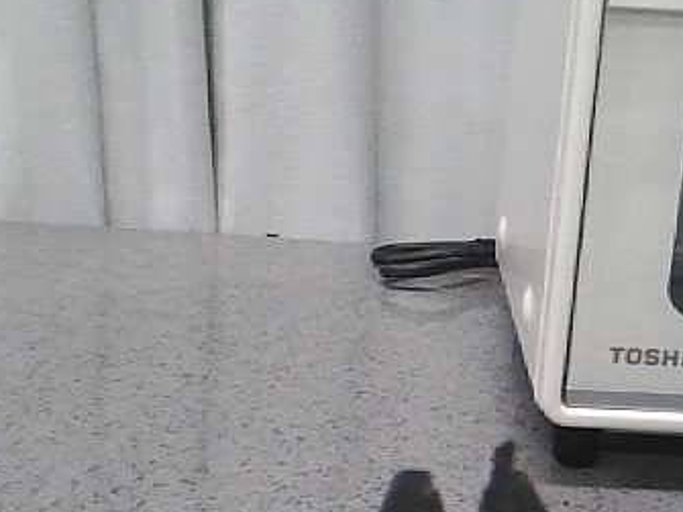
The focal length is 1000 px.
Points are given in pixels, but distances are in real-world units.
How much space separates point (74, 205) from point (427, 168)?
0.772 feet

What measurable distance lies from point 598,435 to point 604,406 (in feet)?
0.11

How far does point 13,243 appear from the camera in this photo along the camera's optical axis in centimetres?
64.6

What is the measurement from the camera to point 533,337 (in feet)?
1.20

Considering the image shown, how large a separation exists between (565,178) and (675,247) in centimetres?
4.6

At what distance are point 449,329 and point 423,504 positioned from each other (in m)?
0.42

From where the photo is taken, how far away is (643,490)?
1.166 ft

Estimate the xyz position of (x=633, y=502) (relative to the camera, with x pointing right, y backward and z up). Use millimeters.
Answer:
(103, -348, -88)

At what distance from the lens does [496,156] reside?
68.3 cm

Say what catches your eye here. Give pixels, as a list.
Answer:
- black power cord (433, 260)

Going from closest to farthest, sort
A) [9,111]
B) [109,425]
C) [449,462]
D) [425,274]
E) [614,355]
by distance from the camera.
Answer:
1. [614,355]
2. [449,462]
3. [109,425]
4. [425,274]
5. [9,111]

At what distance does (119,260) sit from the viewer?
620 millimetres

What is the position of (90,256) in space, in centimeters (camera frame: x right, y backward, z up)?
(-14.8, -62.7, 0.0)

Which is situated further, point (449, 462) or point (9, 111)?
point (9, 111)

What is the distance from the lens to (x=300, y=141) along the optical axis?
67.1 cm

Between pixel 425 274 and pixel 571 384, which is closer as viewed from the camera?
pixel 571 384

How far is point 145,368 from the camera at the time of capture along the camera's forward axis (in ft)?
1.52

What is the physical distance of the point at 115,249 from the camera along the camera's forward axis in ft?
2.11
